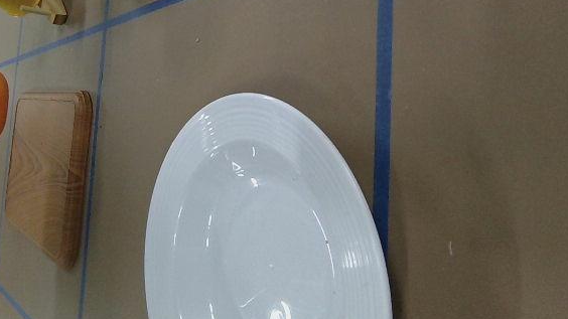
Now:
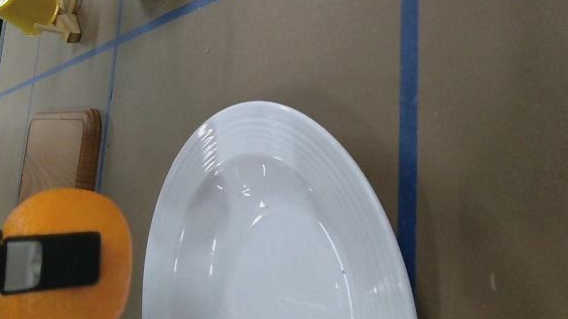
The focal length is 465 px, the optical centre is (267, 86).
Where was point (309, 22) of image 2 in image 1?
[295, 19]
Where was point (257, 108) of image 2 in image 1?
[248, 99]
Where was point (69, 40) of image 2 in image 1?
[56, 22]
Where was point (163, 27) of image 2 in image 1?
[153, 14]
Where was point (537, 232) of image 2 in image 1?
[486, 208]
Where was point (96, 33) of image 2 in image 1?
[82, 16]
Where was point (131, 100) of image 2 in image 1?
[122, 83]
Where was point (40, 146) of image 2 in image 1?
[30, 125]
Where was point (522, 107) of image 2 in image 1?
[477, 104]
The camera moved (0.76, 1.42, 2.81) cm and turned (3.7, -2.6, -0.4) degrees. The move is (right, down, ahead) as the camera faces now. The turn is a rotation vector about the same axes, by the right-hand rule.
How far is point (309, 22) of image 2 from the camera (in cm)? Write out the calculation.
Match in image 1: (295, 19)
Lens distortion: small
With the camera's turn undone = (295, 19) rotated by (-3.7, 2.6, 0.4) degrees = (316, 49)
Shift in y = 49 - 22 = 27 px
Pixels from centre = 49 - 86 = -37 px
Depth = (focal length · move down - pixels from centre · move ahead) / shift = (465 · 1.42 - (-37) · 2.81) / 27 = (660.3 - (-103.97)) / 27 = 764.27 / 27 = 28.3 cm
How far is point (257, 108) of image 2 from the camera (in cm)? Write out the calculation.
Match in image 1: (248, 99)
Lens distortion: small
With the camera's turn undone = (248, 99) rotated by (-3.7, 2.6, 0.4) degrees = (269, 129)
Shift in y = 129 - 108 = 21 px
Pixels from centre = 129 - 86 = 43 px
Depth = (focal length · move down - pixels from centre · move ahead) / shift = (465 · 1.42 - 43 · 2.81) / 21 = (660.3 - 120.83) / 21 = 539.47 / 21 = 25.7 cm
